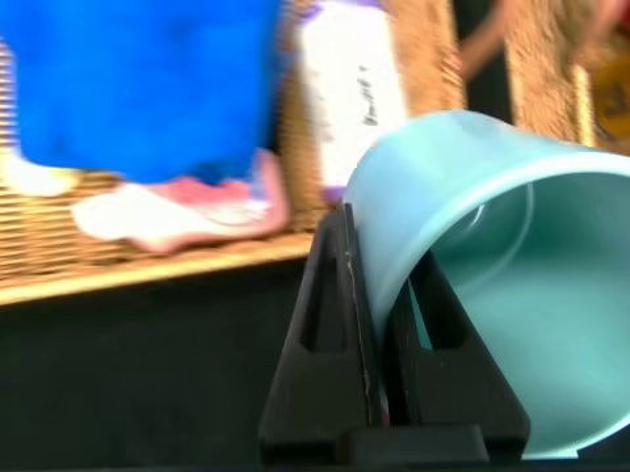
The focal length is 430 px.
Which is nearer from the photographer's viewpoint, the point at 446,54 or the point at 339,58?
the point at 339,58

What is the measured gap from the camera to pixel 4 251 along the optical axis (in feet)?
0.861

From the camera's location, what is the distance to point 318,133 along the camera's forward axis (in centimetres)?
25.8

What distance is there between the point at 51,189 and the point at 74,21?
10.4 centimetres

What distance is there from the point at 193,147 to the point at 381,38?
13.0 cm

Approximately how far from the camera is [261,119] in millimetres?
209

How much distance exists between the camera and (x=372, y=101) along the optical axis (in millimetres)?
247

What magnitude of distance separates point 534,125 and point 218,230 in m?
0.251

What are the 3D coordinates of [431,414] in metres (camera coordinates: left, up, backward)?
(-0.018, -0.028, -0.067)

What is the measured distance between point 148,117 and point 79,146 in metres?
0.041

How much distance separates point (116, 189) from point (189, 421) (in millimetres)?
159

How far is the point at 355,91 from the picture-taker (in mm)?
247

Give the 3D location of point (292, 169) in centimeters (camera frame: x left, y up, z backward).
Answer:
(1.6, 4.6, -29.4)

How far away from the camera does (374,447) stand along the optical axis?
0.057 metres

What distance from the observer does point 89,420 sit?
0.888 ft

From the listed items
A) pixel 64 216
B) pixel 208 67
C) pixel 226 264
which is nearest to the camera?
pixel 208 67

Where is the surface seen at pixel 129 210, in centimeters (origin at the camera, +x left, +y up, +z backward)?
(10.9, 1.5, -25.1)

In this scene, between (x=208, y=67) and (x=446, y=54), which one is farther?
(x=446, y=54)

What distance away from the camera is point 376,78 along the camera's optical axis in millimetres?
248

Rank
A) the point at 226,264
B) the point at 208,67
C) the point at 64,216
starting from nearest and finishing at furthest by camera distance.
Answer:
the point at 208,67 → the point at 226,264 → the point at 64,216

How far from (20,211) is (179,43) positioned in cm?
15.2

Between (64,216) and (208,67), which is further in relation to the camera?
(64,216)

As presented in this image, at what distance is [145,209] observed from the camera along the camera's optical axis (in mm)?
252
